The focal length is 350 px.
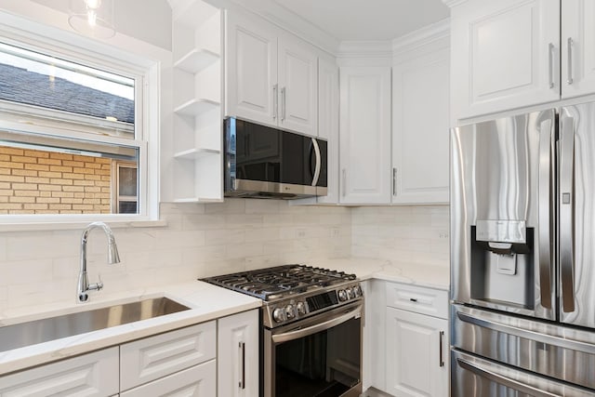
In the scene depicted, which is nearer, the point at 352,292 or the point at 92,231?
the point at 92,231

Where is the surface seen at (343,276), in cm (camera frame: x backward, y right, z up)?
(-220, 29, -49)

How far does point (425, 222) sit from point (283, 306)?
1.56 m

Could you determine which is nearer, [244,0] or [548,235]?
[548,235]

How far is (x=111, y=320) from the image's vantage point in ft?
5.47

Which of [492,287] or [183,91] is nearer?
[492,287]

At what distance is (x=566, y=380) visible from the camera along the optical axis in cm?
151

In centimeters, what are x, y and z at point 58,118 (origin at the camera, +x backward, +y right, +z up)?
(-174, -120, 40)

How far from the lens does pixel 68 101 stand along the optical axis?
1.79 meters

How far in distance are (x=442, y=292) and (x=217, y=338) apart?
1.31 meters

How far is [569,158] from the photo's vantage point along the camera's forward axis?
1.50 metres

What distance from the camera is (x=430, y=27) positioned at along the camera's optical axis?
7.87ft

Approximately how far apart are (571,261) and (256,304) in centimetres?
140

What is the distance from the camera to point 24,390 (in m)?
1.06

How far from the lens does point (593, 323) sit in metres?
1.45

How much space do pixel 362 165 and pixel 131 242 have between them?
5.45ft

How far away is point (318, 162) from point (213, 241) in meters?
0.87

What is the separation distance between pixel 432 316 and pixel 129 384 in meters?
1.64

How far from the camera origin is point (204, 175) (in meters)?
2.02

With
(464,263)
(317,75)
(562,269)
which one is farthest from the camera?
(317,75)

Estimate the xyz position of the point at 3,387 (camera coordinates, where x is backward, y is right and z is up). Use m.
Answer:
(-1.02, -0.87, -0.56)

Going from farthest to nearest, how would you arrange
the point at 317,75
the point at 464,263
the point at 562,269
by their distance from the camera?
1. the point at 317,75
2. the point at 464,263
3. the point at 562,269

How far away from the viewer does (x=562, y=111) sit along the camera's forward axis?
1536 millimetres
